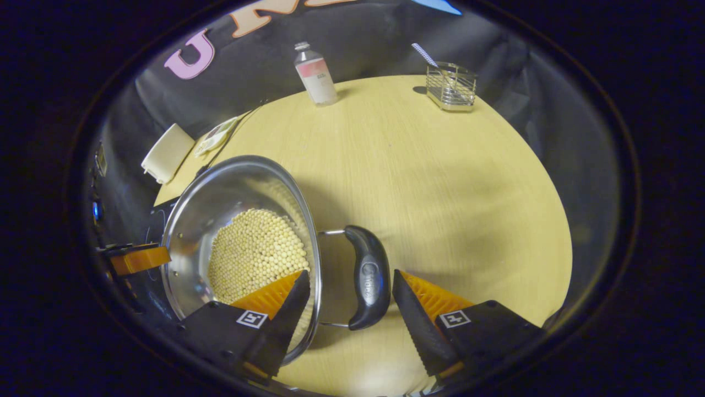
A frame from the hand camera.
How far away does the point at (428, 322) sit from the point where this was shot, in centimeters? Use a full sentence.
The z-distance from the camera to the point at (428, 322) is 6.6 centimetres.
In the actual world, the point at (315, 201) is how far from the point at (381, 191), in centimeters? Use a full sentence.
The distance of the point at (315, 201) from the point at (381, 191) is about 8.3 centimetres.
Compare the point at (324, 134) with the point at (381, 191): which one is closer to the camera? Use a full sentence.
Checking the point at (324, 134) against the point at (381, 191), the one with less depth is the point at (381, 191).
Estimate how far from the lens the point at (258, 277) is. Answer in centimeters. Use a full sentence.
The camera sees the point at (258, 277) at a depth of 16.9 centimetres.
